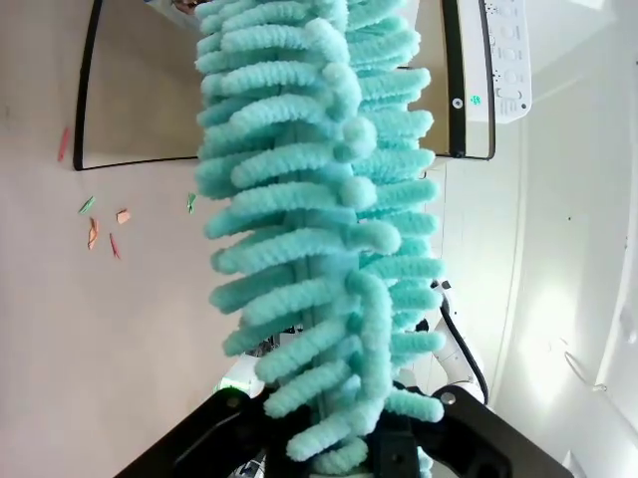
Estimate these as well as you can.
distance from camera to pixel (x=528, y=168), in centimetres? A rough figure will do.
244 centimetres.
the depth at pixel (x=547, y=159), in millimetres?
2178 millimetres.
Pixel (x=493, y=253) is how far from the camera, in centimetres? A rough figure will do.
257 centimetres.
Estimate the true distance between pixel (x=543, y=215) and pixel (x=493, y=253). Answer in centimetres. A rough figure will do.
51 centimetres.
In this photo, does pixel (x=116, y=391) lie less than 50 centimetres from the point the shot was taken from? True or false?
True.
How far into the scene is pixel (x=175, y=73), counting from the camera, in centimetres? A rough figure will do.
44 centimetres.
